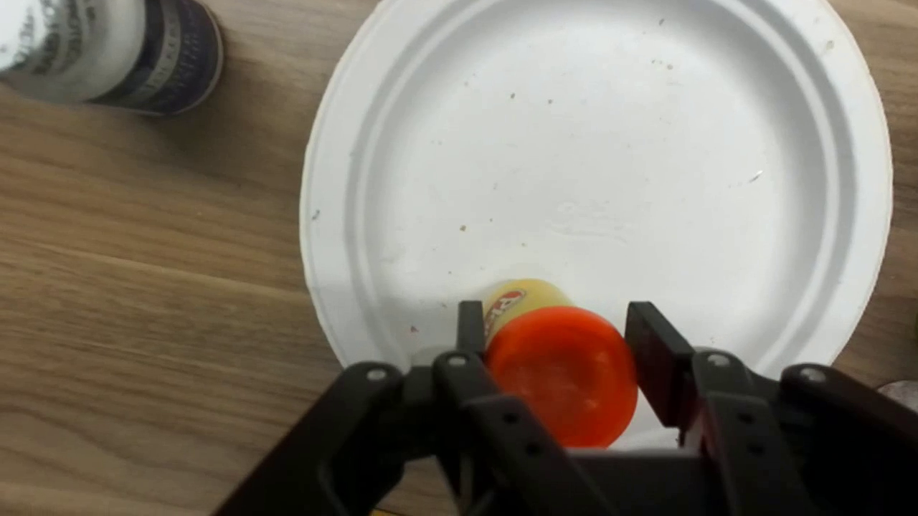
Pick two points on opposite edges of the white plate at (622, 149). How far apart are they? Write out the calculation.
Physical size ≈ 21.5 cm
Edge pixels: (303, 188), (891, 188)
Size in pixels = 891 − 303 = 588 px
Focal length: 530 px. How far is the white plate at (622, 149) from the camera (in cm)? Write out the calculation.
Distance from the camera = focal length × physical size / size in pixels = 530 × 21.5 / 588 = 19.4 cm
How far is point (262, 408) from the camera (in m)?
0.221
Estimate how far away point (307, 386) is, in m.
0.220
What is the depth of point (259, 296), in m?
0.210
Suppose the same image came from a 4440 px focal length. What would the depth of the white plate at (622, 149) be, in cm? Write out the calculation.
Distance from the camera = focal length × physical size / size in pixels = 4440 × 21.5 / 588 = 162.3 cm
